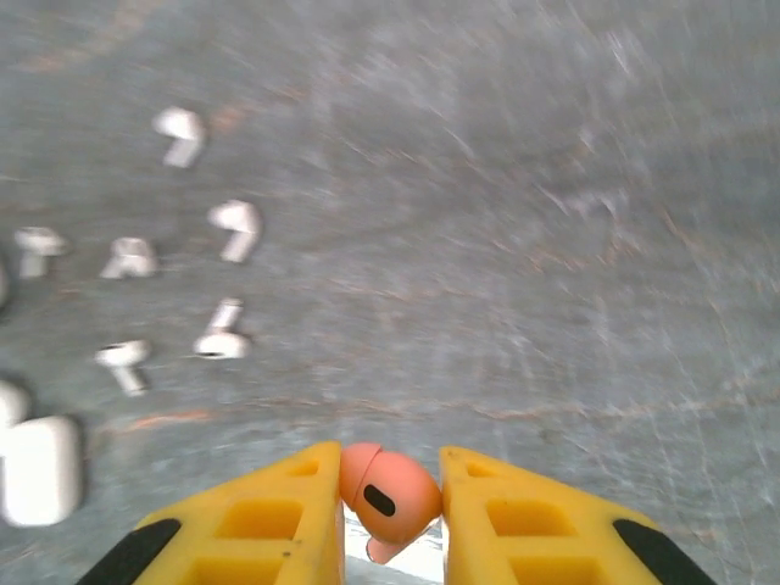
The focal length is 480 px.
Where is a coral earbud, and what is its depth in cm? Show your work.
Position in the image: (391, 492)
Endpoints: (366, 442), (412, 540)
Size in pixels = sqrt((412 - 366)^2 + (540 - 442)^2) = 108 px
True size: about 1.9 cm
Distance = focal length * true size / size in pixels = 480 * 1.9 / 108 = 8.4 cm
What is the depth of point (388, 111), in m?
0.243
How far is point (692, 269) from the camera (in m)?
0.193
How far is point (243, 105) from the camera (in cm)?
27.2
